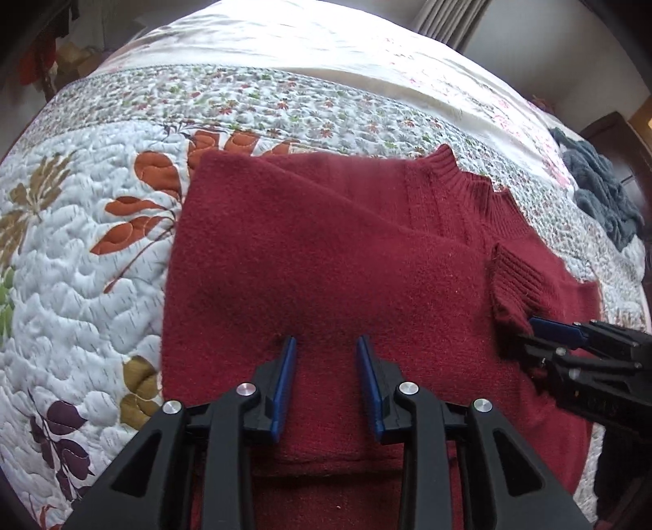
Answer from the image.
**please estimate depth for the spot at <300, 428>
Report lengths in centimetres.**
9.5 cm.

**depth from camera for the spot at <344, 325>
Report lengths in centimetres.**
12.0 cm.

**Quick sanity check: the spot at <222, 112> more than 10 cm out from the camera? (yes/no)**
Yes.

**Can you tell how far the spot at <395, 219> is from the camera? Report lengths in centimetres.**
16.8 cm.

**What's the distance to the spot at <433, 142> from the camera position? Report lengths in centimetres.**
24.7 cm.

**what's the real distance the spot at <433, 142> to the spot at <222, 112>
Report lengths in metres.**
0.233 m.

